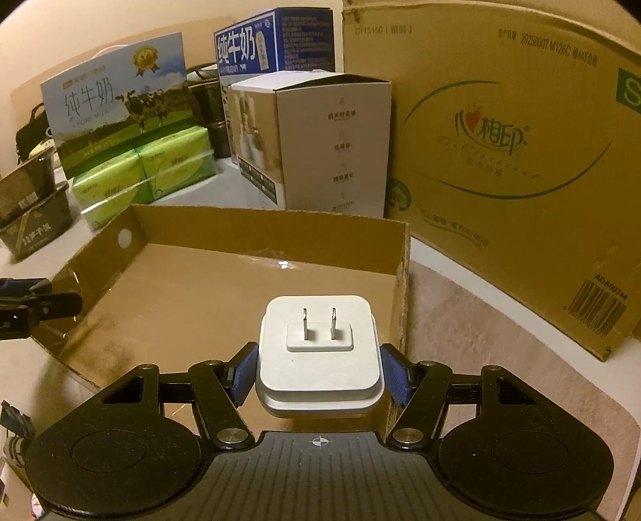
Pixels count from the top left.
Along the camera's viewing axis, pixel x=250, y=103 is 24.0 centimetres out.
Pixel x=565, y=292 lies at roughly 21.3 centimetres from the camera.
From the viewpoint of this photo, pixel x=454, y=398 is 8.1 centimetres away.
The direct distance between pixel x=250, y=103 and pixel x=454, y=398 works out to 27.7 centimetres.
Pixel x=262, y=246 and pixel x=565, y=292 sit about 31.4 centimetres from each other.
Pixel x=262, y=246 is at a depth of 31.6 centimetres.
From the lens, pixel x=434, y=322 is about 25.7 centimetres away.
